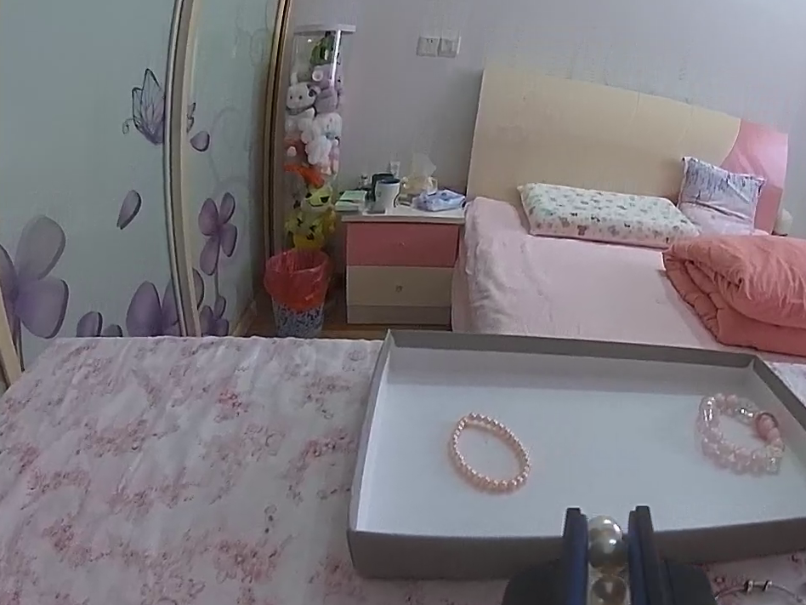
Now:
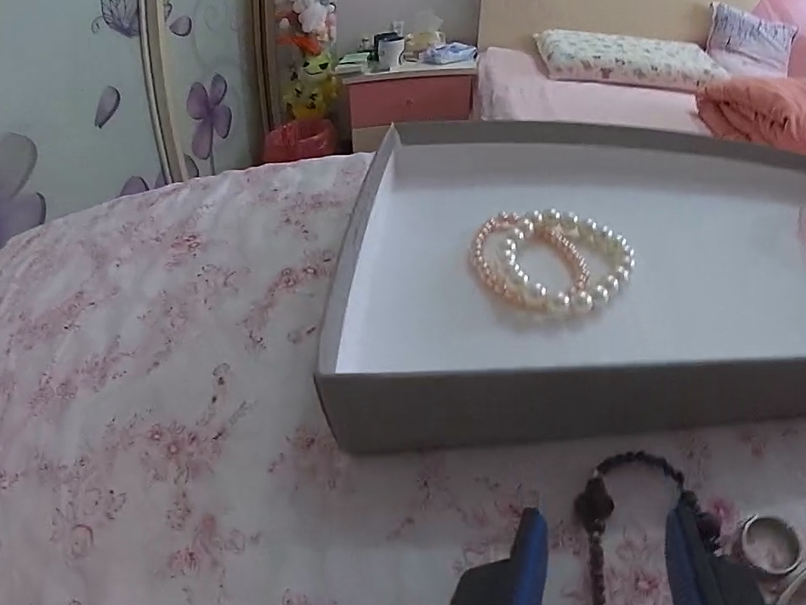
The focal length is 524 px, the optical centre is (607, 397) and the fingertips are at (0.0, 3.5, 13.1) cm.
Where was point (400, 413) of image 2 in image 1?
[398, 557]
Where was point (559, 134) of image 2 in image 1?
[515, 345]
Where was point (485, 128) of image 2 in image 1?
[458, 337]
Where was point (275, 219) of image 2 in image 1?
[300, 393]
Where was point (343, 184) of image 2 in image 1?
[350, 369]
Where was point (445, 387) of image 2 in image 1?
[428, 545]
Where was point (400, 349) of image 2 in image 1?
[399, 514]
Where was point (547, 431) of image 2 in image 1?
[489, 574]
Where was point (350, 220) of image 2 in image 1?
[361, 412]
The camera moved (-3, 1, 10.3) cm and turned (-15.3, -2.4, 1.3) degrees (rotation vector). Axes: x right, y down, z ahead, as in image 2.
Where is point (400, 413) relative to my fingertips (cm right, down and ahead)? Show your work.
Match in image 1: (398, 557)
Lens distortion: too large to triangulate
Estimated depth: about 14.0 cm
Right of the camera: about -5.9 cm
Down from the camera: about 0.5 cm
From the fingertips = (right, down, depth) - fingertips = (-5.9, 0.5, 14.0) - (0.0, 3.5, 13.1) = (-5.9, -3.0, 0.9) cm
Would closing now pinch that exact spot? no
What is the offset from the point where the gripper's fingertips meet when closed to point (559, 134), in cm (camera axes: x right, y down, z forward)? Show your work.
Match in image 1: (515, 345)
Lens distortion: too large to triangulate
Estimated depth: about 28.7 cm
Right of the camera: about -2.9 cm
Down from the camera: about -15.8 cm
From the fingertips = (right, down, depth) - fingertips = (-2.9, -15.8, 28.7) - (0.0, 3.5, 13.1) = (-2.9, -19.3, 15.6) cm
Would closing now pinch that exact spot? no
